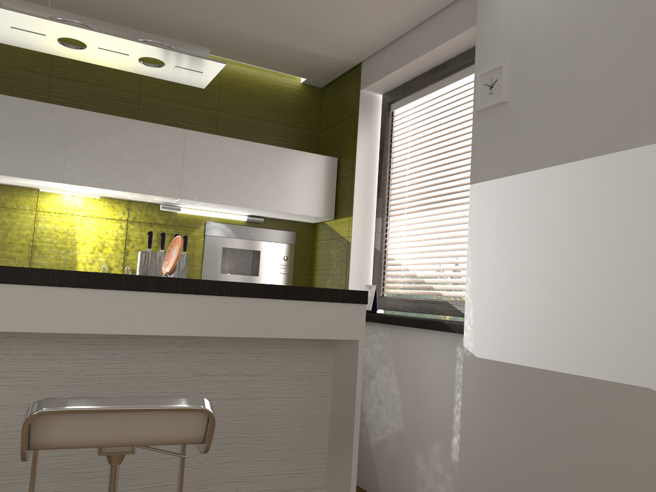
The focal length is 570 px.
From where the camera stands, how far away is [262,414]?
226cm

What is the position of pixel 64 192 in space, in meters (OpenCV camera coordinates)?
(-1.60, -0.32, 3.44)

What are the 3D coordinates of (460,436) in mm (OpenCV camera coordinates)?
(575, 825, 2458)

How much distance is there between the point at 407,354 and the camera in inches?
120

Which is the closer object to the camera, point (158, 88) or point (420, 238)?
point (420, 238)

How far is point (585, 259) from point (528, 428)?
675 millimetres

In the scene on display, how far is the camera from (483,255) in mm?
2443

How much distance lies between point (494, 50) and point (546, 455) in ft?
5.51

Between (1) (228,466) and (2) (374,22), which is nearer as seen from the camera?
(1) (228,466)

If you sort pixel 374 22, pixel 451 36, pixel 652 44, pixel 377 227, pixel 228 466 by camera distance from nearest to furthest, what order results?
1. pixel 652 44
2. pixel 228 466
3. pixel 451 36
4. pixel 374 22
5. pixel 377 227

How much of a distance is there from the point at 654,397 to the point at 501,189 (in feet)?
3.26

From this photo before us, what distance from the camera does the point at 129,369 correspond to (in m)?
2.04

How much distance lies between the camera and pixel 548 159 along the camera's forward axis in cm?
218

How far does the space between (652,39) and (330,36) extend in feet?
6.53

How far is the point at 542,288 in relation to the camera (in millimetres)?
2141

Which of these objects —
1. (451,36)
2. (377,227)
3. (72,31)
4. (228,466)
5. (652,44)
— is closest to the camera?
(652,44)

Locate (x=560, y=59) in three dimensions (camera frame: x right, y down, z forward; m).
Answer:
(0.89, -0.71, 2.17)

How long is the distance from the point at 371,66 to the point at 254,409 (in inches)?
94.0

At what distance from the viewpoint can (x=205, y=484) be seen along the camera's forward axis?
2146mm

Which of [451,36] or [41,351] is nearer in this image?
[41,351]

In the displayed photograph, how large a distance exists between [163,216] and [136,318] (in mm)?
1943

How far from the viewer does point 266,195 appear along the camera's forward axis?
12.1ft

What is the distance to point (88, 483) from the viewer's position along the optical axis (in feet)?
6.43
